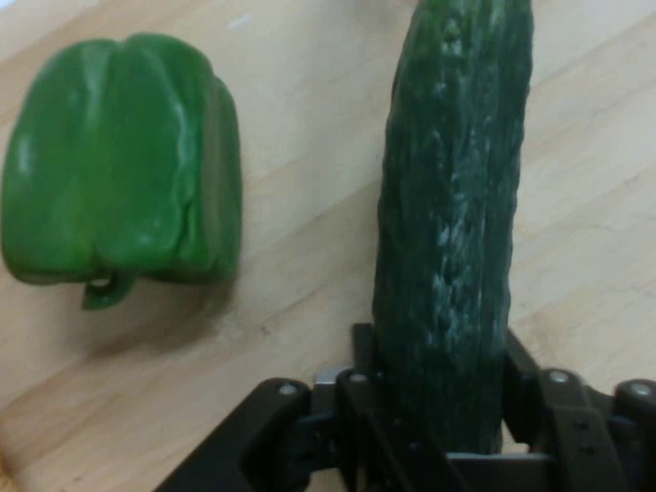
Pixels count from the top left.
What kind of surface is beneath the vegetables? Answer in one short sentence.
They are above a light-coloured wooden surface with visible grain.
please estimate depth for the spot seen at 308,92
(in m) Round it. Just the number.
0.21
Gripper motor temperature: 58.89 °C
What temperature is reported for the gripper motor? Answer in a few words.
58.89 °C
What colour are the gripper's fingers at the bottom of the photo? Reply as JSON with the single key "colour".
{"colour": "black"}
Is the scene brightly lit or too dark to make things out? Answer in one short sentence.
The scene is brightly lit, and the objects are easy to make out.
